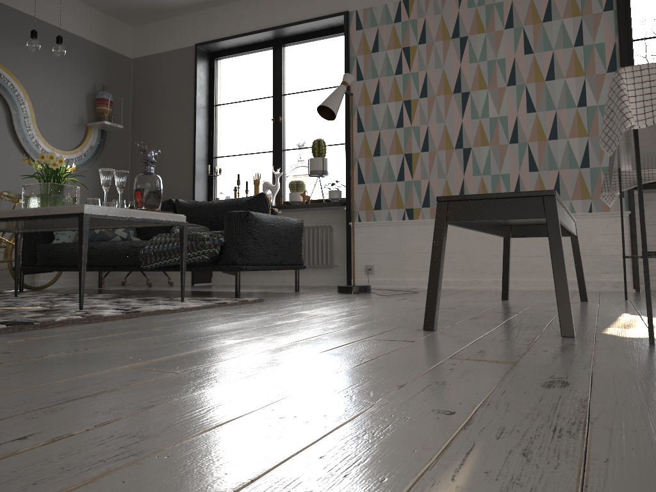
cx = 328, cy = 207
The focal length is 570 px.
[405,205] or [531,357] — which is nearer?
[531,357]

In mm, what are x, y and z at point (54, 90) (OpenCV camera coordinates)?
(-2730, -1172, 5663)

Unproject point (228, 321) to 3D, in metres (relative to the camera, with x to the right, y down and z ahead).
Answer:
(-0.39, 0.45, 2.24)

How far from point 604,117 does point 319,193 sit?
3865 centimetres

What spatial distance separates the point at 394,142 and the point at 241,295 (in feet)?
6.55

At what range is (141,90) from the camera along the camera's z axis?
653cm

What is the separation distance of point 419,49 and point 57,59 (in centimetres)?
360

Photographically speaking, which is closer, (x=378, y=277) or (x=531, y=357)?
(x=531, y=357)

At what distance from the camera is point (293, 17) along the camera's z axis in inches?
225

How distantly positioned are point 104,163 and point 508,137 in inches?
166

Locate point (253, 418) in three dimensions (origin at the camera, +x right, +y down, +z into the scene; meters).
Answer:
(-0.11, 0.31, 0.85)

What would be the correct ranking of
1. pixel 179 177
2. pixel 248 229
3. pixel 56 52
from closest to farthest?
pixel 56 52 → pixel 248 229 → pixel 179 177

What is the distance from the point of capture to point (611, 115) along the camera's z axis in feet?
5.30

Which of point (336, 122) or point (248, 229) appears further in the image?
point (336, 122)

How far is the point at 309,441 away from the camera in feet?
2.41

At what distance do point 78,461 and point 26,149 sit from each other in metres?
5.35

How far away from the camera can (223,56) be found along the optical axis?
20.7 ft

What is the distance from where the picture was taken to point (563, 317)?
5.62ft

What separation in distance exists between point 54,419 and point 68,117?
557 cm

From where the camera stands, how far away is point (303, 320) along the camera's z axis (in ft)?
7.47

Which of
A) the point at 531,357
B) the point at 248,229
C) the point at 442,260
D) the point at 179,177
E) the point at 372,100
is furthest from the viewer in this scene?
the point at 179,177

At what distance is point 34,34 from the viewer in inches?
130

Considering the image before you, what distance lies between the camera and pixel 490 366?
1.26m
